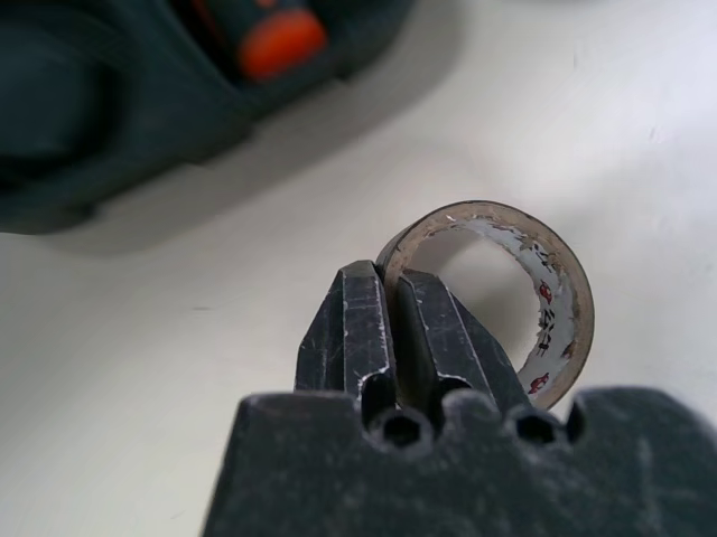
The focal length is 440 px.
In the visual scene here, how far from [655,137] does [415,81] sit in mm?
69

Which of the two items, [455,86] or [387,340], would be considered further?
[455,86]

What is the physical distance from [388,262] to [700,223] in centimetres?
8.7

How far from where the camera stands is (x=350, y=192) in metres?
0.117

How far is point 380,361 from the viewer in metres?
0.065

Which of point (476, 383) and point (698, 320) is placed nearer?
point (476, 383)

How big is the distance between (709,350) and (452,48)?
10.6 cm

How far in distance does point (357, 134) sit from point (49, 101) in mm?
77

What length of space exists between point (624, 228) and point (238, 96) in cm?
10.4

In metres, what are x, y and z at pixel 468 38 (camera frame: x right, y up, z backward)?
(0.033, 0.065, -0.124)

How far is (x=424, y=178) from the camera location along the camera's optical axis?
11.6 cm

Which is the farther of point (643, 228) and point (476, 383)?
point (643, 228)

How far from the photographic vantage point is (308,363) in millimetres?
70

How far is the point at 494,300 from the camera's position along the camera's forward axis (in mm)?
112

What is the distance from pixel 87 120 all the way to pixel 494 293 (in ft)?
0.356

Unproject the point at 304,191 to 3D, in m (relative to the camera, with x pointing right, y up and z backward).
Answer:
(-0.013, 0.020, -0.118)

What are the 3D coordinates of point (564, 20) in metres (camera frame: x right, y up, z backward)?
(0.061, 0.071, -0.125)

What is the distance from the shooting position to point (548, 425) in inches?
2.39

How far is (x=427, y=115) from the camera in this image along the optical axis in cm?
12.0

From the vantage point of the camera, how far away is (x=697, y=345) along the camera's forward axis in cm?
11.2

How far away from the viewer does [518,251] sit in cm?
11.1
